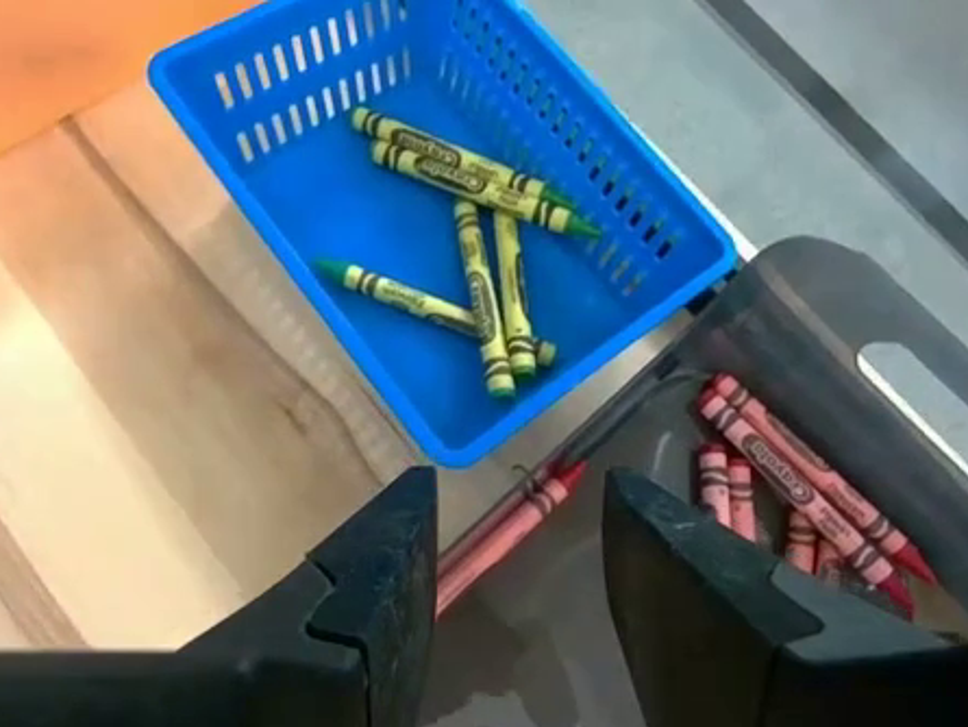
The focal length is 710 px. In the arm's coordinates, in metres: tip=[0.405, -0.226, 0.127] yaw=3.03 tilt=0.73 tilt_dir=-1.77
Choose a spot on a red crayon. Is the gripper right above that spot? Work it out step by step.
Red crayon: pixel (542, 490)
Spot straight below the gripper: (472, 584)
Error right in the image: about 0.023 m
Error up in the image: about 0.030 m
Image right, in the arm's axes = (cos(yaw), sin(yaw)) = (cos(3.03), sin(3.03)) = (-0.994, 0.111)
Image up, in the arm's axes = (-sin(yaw), cos(yaw)) = (-0.111, -0.994)
Move = error right * image right + error up * image up = 0.023 * (-0.994, 0.111) + 0.030 * (-0.111, -0.994) = (-0.026, -0.027) m
New position = tip + move = (0.405, -0.226) + (-0.026, -0.027) = (0.379, -0.253) m
Distance to move = sqrt((-0.026)^2 + (-0.027)^2) = 0.037 m
Lined up (within 0.02 m)? 0.037 >= 0.02, so no
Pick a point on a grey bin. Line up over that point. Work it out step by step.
Grey bin: pixel (908, 436)
Spot straight below the gripper: (472, 584)
Error right in the image: about 0.128 m
Error up in the image: about 0.041 m
Image right, in the arm's axes = (cos(yaw), sin(yaw)) = (cos(3.03), sin(3.03)) = (-0.994, 0.111)
Image up, in the arm's axes = (-sin(yaw), cos(yaw)) = (-0.111, -0.994)
Move = error right * image right + error up * image up = 0.128 * (-0.994, 0.111) + 0.041 * (-0.111, -0.994) = (-0.132, -0.027) m
New position = tip + move = (0.405, -0.226) + (-0.132, -0.027) = (0.273, -0.253) m
Distance to move = sqrt((-0.132)^2 + (-0.027)^2) = 0.135 m
Lined up before moving (within 0.02 m)? 0.135 >= 0.02, so no
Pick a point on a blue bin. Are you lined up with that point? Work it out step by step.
Blue bin: pixel (427, 131)
Spot straight below the gripper: (472, 584)
Error right in the image: about -0.019 m
Error up in the image: about 0.167 m
Image right, in the arm's axes = (cos(yaw), sin(yaw)) = (cos(3.03), sin(3.03)) = (-0.994, 0.111)
Image up, in the arm's axes = (-sin(yaw), cos(yaw)) = (-0.111, -0.994)
Move = error right * image right + error up * image up = -0.019 * (-0.994, 0.111) + 0.167 * (-0.111, -0.994) = (0.000, -0.168) m
New position = tip + move = (0.405, -0.226) + (0.000, -0.168) = (0.405, -0.394) m
Distance to move = sqrt(0.000^2 + (-0.168)^2) = 0.168 m
Lined up (within 0.02 m)? 0.168 >= 0.02, so no
